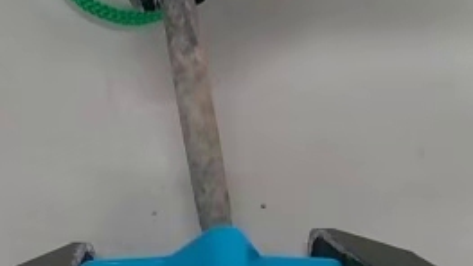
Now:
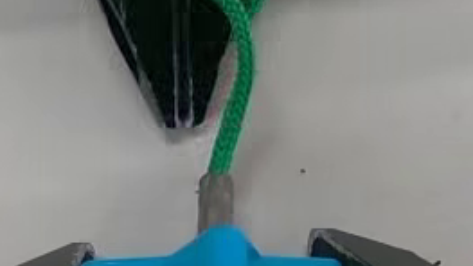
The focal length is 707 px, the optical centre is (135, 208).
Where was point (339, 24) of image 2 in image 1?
[311, 52]
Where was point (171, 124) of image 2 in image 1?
moved
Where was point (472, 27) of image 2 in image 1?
[446, 64]
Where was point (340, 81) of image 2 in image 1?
[308, 113]
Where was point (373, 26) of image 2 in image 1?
[346, 56]
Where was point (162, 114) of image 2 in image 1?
moved
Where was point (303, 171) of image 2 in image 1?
[263, 205]
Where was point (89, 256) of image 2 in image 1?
on the gripper
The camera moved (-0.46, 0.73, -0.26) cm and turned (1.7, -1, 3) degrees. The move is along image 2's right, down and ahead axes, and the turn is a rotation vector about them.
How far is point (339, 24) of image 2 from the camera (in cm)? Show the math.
In image 1: (311, 52)
Lens distortion: small
Corrected for the turn = (311, 52) rotated by (-1.7, 1, -3) degrees = (315, 64)
Disparity in y = 64 - 24 = 40 px
Pixels from centre = 64 - 208 = -144 px
Depth = (focal length × move down - pixels from centre × move ahead) / disparity = (707 × 0.73 - (-144) × (-0.26)) / 40 = (516.11 - 37.44) / 40 = 478.67 / 40 = 12.0 cm
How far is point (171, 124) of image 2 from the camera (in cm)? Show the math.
In image 1: it moved, so can't triangulate
Estimated depth ≈ 10.7 cm
